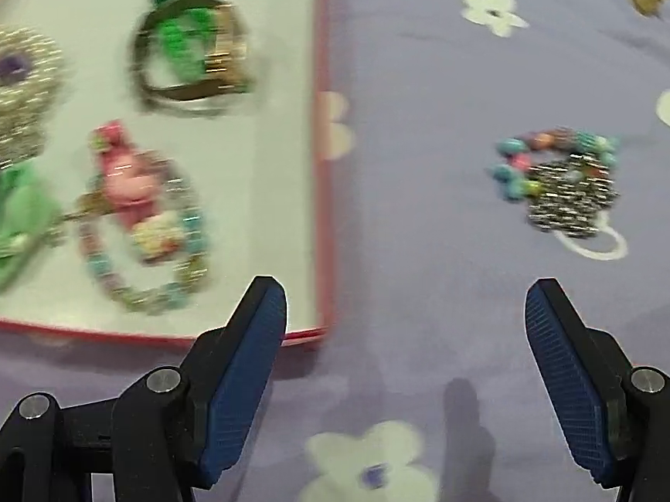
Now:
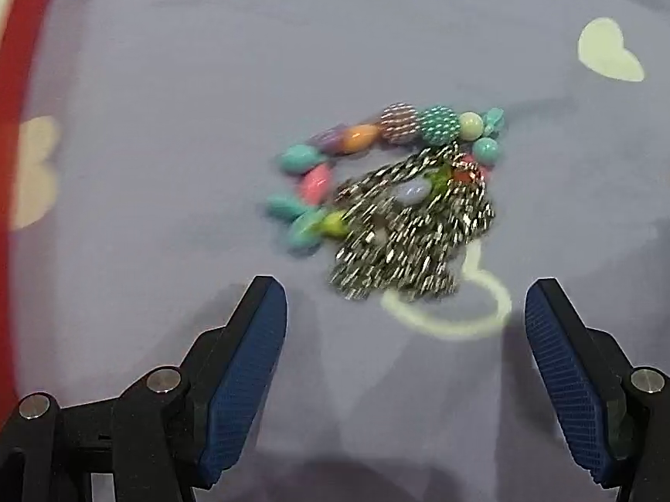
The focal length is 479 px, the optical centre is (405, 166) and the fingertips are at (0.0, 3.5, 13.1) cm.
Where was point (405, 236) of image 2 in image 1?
[568, 200]
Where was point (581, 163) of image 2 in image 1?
[658, 177]
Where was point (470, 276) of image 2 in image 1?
[603, 228]
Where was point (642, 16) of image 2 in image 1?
out of view
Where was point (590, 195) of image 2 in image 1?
[665, 197]
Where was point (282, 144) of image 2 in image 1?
[499, 137]
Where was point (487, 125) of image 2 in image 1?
[610, 146]
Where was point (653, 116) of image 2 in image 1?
out of view
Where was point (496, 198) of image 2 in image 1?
[614, 188]
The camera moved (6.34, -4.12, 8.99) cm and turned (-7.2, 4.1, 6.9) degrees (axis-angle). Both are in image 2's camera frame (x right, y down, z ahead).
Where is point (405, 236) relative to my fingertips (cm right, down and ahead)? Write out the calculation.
In image 1: (568, 200)
Lens distortion: too large to triangulate
Depth ≈ 13.8 cm
Right of the camera = (x - centre x) * depth / focal length = (405 - 405) * 13.8 / 479 = 0.0 cm
Down from the camera = (y - centre y) * depth / focal length = (236 - 166) * 13.8 / 479 = 2.0 cm
Offset = (right, down, depth) - fingertips = (0.0, 2.0, 13.8) - (0.0, 3.5, 13.1) = (0.0, -1.5, 0.7) cm
Between the fingers? maybe
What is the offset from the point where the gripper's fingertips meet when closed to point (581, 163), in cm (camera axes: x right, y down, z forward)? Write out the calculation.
In image 1: (658, 177)
Lens distortion: noticeable, but triangulation still works here
With the camera's turn undone = (658, 177) rotated by (7.2, -4.1, -6.9) degrees = (614, 90)
Parallax in y = 90 - 163 = -73 px
Pixels from centre = 90 - 166 = -76 px
Depth = (focal length * move down - pixels from centre * move ahead) / parallax = (479 * (-4.12) - (-76) * 8.99) / (-73) = (-1973.48 - (-683.24)) / (-73) = -1290.24 / (-73) = 17.7 cm
Right of the camera ≈ 6.8 cm
Down from the camera ≈ -0.1 cm
Offset = (right, down, depth) - fingertips = (6.8, -0.1, 17.7) - (0.0, 3.5, 13.1) = (6.8, -3.6, 4.6) cm
Between the fingers? no
